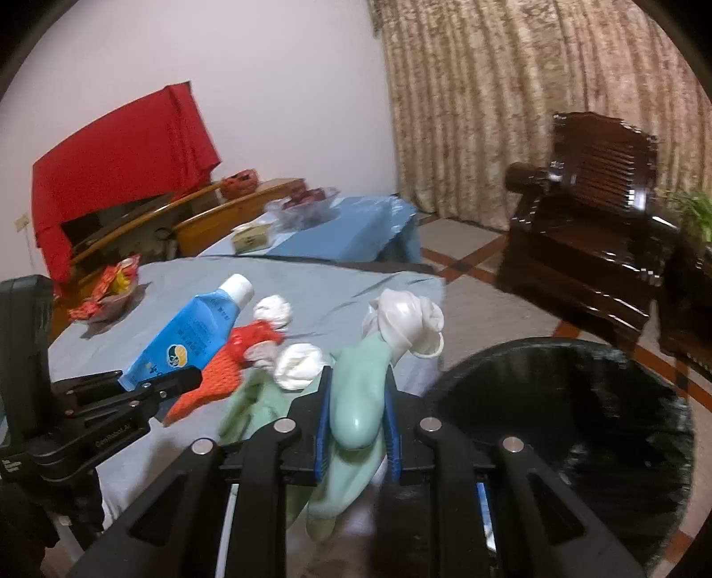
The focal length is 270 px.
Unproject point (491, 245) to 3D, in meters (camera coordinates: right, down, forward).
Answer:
(0.922, -0.399, 1.690)

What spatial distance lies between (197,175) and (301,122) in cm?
98.4

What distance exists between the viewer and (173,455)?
239mm

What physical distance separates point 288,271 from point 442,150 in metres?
2.031

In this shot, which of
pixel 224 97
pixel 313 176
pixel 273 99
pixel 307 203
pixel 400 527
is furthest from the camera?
pixel 313 176

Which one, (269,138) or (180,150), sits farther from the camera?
(269,138)

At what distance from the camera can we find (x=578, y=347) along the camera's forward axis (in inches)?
9.84

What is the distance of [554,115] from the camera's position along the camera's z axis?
0.990 metres

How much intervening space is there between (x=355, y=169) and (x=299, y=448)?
2.426 m

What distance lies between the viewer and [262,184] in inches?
65.73

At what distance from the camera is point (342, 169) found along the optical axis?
211.0 centimetres

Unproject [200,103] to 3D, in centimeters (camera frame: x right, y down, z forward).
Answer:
(-100.8, -130.0, 119.8)

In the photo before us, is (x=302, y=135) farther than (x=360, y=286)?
Yes

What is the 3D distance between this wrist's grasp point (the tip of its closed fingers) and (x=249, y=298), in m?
0.133

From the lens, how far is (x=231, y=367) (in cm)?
33.3

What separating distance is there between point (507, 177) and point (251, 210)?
1.334 m

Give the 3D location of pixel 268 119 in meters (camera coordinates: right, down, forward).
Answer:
(-0.626, -1.304, 1.547)

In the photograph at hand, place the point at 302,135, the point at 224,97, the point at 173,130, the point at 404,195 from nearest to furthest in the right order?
1. the point at 173,130
2. the point at 224,97
3. the point at 302,135
4. the point at 404,195

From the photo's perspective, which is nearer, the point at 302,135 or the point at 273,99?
the point at 273,99

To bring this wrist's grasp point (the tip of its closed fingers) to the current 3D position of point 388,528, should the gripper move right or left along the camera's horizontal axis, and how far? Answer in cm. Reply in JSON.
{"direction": "right", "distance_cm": 2.2}

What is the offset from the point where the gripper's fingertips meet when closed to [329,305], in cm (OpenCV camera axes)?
(-4.6, -3.3, 32.0)

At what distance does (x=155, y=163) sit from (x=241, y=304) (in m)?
1.488

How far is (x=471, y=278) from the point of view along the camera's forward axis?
1.385 metres

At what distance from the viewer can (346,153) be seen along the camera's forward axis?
2062mm

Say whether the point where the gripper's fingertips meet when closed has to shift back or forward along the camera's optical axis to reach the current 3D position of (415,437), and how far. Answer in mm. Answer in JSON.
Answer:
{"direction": "back", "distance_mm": 53}

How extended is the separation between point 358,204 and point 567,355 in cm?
91.1

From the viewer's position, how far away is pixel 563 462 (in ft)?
0.791
